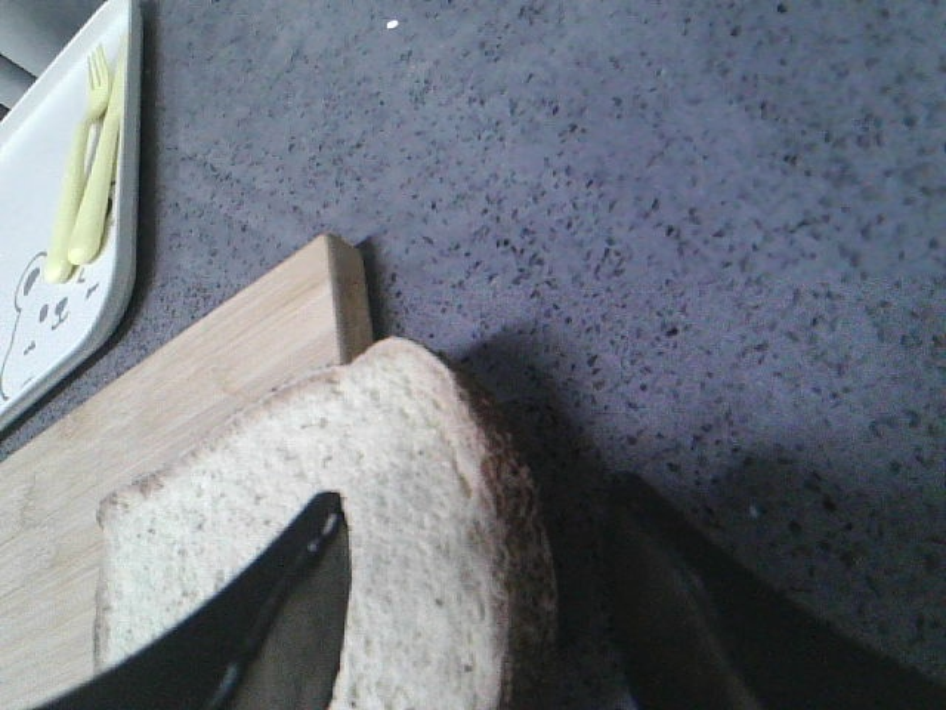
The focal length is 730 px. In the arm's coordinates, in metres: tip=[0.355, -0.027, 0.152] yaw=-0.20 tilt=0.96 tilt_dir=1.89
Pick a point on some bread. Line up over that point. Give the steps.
Bread: at (429, 502)
Spot straight below the gripper: (629, 569)
Gap right in the image ≈ -0.028 m
Gap up in the image ≈ 0.013 m
Image right, in the arm's axes = (cos(yaw), sin(yaw)) = (cos(-0.20), sin(-0.20)) = (0.980, -0.199)
Image up, in the arm's axes = (-sin(yaw), cos(yaw)) = (0.199, 0.980)
Move = gap right · image right + gap up · image up = -0.028 · (0.980, -0.199) + 0.013 · (0.199, 0.980) = (-0.025, 0.018) m
New position = tip + move = (0.355, -0.027) + (-0.025, 0.018) = (0.330, -0.009) m
Length of the move = √((-0.025)² + 0.018²) = 0.031 m
Lined up to begin with (within 0.02 m)? 0.031 ≥ 0.02, so no
